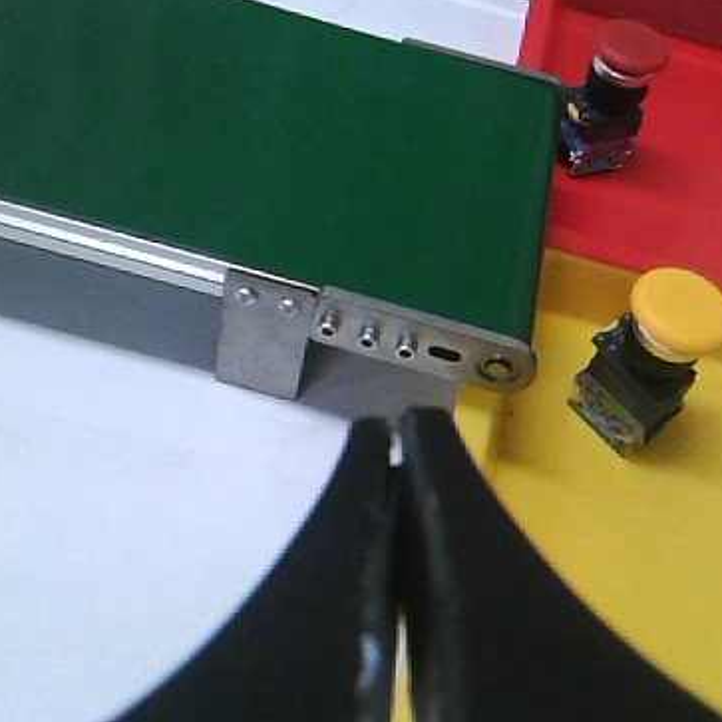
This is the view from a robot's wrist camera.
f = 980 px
Would the red button at (633, 48) be on the left or right hand side of a person looking over the camera's shoulder? Answer: right
To reach the yellow button at (683, 311) from the image centre, should the gripper move towards or away from the image's left edge? Answer: away from
